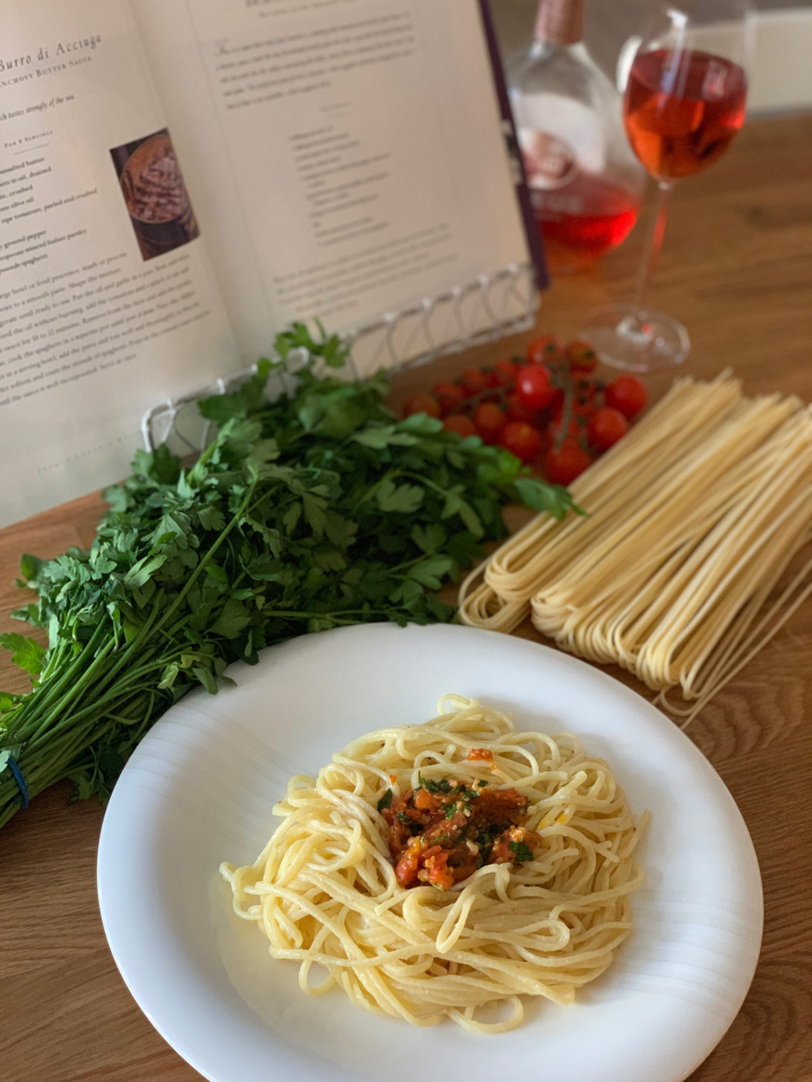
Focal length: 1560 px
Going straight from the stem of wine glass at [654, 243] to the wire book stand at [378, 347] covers 7.4 inches.
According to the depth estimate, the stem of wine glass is 37.6 inches from the camera.
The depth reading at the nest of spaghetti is 25.9 inches.
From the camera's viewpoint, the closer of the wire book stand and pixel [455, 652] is pixel [455, 652].
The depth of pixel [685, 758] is 27.4 inches.
